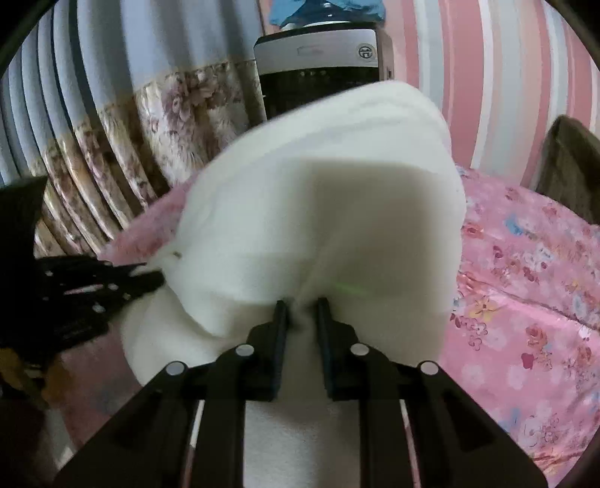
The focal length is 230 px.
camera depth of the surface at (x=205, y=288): 14 cm
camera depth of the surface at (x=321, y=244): 13 cm
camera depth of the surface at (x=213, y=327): 13 cm
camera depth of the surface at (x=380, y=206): 13 cm
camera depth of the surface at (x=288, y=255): 13 cm
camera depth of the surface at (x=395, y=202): 13 cm
